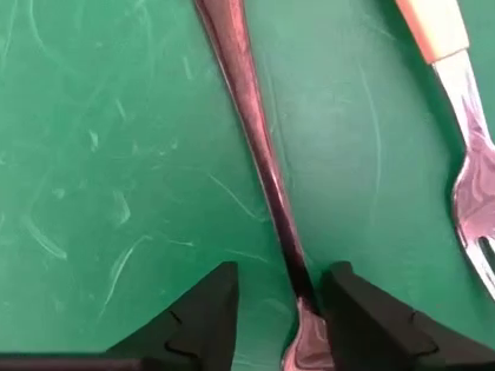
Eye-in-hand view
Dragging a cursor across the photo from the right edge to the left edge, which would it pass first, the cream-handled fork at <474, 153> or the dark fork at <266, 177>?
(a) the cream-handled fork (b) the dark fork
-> (a) the cream-handled fork
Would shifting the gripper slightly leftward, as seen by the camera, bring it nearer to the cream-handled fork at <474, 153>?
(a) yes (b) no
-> (b) no
